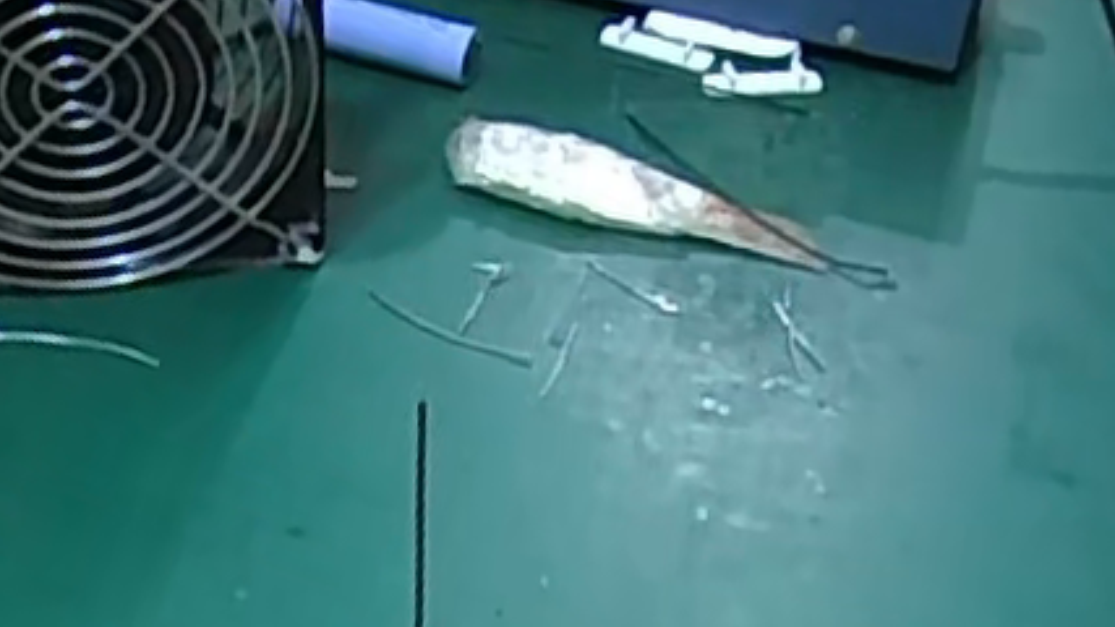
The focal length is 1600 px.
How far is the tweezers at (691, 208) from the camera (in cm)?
44.8
